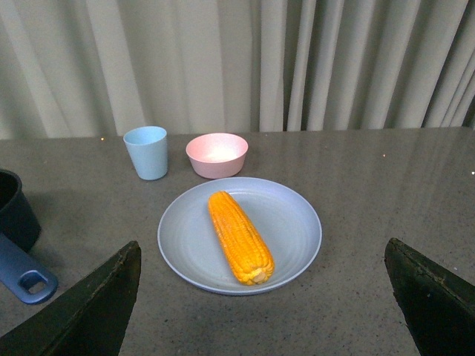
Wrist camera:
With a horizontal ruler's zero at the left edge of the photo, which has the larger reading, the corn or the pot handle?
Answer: the corn
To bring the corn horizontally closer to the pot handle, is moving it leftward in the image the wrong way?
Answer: no
